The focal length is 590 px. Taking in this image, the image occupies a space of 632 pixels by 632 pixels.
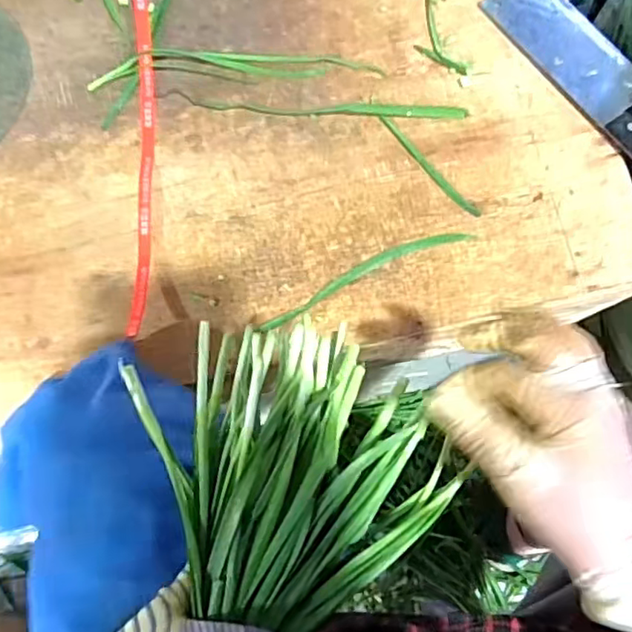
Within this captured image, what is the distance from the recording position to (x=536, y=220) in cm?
51.4

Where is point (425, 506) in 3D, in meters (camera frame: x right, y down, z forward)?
(0.067, 0.116, 0.343)

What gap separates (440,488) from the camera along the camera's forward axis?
34.8 centimetres

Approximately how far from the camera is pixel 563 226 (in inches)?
20.02

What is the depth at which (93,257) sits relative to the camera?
554 millimetres

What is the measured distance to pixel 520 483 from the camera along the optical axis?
26.2 cm

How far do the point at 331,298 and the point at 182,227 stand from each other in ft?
0.489

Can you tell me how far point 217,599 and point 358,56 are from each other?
0.490 metres

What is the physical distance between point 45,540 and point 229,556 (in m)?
0.155

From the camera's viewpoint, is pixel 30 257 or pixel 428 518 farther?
pixel 30 257

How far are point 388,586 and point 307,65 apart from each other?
59.8 centimetres

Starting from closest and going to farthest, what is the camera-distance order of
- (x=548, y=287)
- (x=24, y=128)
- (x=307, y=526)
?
(x=307, y=526) < (x=548, y=287) < (x=24, y=128)

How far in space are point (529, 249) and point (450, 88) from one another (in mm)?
171

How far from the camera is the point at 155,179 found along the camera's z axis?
0.571m

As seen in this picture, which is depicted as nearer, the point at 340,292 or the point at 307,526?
the point at 307,526

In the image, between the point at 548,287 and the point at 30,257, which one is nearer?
the point at 548,287

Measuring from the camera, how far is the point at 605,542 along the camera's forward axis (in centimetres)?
24.6

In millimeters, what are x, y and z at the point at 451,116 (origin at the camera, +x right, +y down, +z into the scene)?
(126, -178, 553)

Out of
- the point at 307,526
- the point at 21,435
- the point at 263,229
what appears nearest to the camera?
the point at 307,526

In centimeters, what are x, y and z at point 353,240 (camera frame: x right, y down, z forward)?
(3.6, -6.3, 53.1)

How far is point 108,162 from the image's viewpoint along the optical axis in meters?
0.584

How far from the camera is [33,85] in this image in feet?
2.021

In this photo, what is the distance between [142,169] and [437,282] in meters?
0.287
